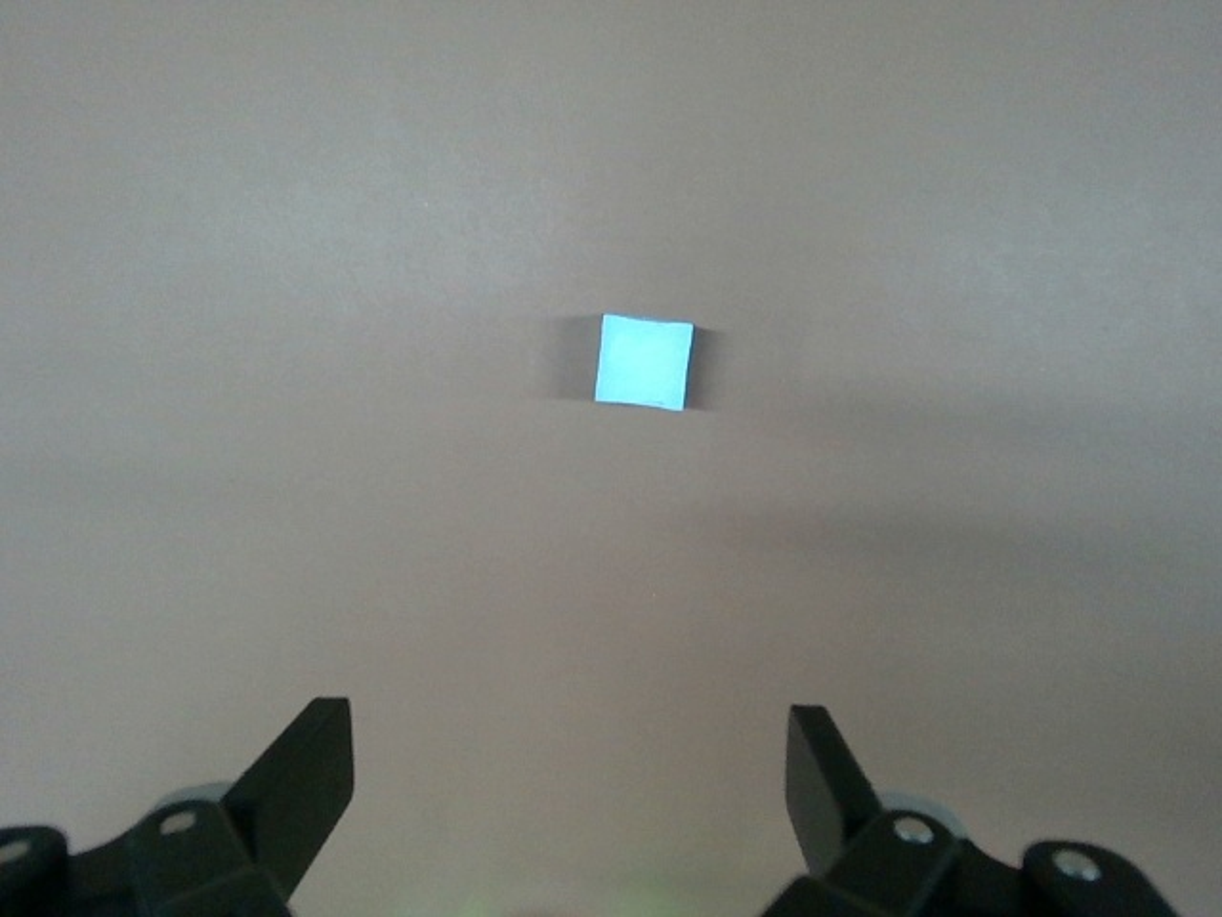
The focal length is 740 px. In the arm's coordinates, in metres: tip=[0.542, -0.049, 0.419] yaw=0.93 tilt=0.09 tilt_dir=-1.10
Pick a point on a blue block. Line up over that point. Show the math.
Blue block: at (642, 354)
Where the gripper would land: (625, 456)
Error right in the picture ≈ 0.015 m
Error up in the picture ≈ 0.080 m
Picture right, in the arm's axes = (cos(yaw), sin(yaw)) = (cos(0.93), sin(0.93)) = (0.598, 0.802)
Picture up, in the arm's axes = (-sin(yaw), cos(yaw)) = (-0.802, 0.598)
Move = error right × picture right + error up × picture up = 0.015 × (0.598, 0.802) + 0.080 × (-0.802, 0.598) = (-0.055, 0.060) m
New position = tip + move = (0.542, -0.049) + (-0.055, 0.060) = (0.487, 0.011) m
Length of the move = √((-0.055)² + 0.060²) = 0.081 m
Lined up already (within 0.02 m)? 0.081 ≥ 0.02, so no
